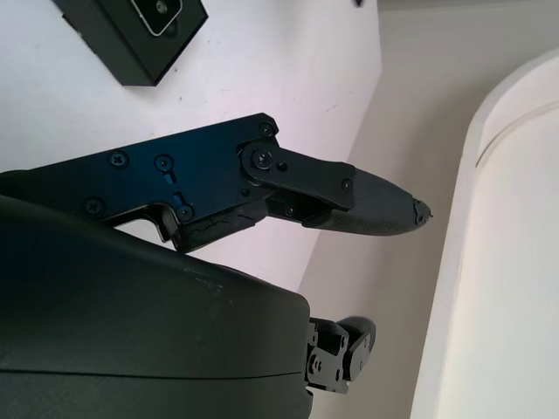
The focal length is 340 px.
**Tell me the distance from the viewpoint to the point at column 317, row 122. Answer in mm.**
Roughly 635mm.

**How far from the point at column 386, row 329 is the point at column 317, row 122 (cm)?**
Looks like 39.5cm.

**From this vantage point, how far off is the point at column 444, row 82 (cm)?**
Depth: 88.1cm.

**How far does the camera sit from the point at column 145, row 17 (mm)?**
About 230mm.

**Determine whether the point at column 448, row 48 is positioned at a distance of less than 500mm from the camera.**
no

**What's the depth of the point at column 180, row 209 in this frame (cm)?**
Looks like 8.0cm.

